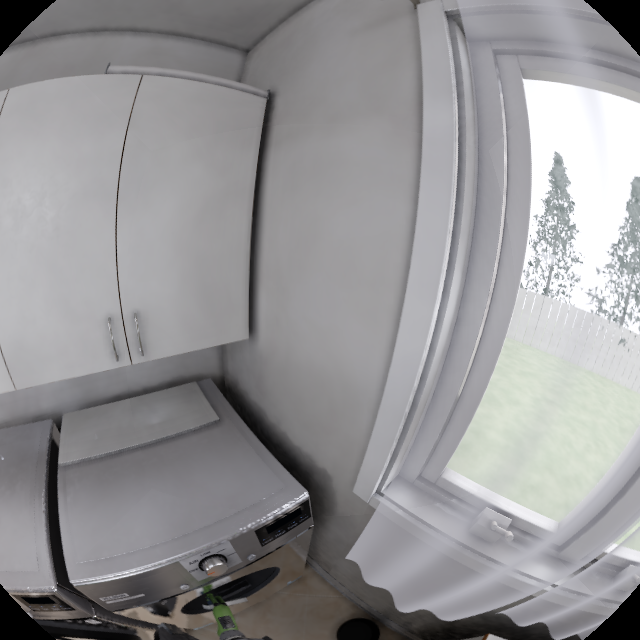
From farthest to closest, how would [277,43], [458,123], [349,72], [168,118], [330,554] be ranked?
[330,554], [277,43], [168,118], [349,72], [458,123]

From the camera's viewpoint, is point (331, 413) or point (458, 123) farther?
point (331, 413)

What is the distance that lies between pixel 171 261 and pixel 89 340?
1.005ft

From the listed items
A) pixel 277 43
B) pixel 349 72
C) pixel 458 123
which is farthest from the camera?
pixel 277 43

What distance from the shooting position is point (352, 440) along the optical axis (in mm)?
535

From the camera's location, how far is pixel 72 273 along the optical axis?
372 millimetres

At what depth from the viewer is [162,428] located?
64.2cm

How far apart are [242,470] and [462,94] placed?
94.2 cm

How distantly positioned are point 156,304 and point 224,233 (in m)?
0.267

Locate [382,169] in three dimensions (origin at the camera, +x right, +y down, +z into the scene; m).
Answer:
(0.108, -0.260, 0.368)

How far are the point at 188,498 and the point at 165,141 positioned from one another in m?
0.889

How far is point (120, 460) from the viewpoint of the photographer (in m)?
0.483

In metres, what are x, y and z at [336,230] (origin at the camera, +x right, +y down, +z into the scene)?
(0.033, -0.177, 0.472)

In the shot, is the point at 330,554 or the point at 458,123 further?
the point at 330,554

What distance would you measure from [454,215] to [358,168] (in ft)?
0.677

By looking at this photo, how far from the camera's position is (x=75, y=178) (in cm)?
30.1

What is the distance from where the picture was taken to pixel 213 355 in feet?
3.483

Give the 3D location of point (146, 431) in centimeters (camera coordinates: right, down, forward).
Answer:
(-55.5, 35.6, 60.9)

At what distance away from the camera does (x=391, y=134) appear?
13.25 inches

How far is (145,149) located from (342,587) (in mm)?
1883

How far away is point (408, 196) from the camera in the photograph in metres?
0.347

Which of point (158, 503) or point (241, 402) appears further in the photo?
point (241, 402)

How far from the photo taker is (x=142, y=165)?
1.342ft
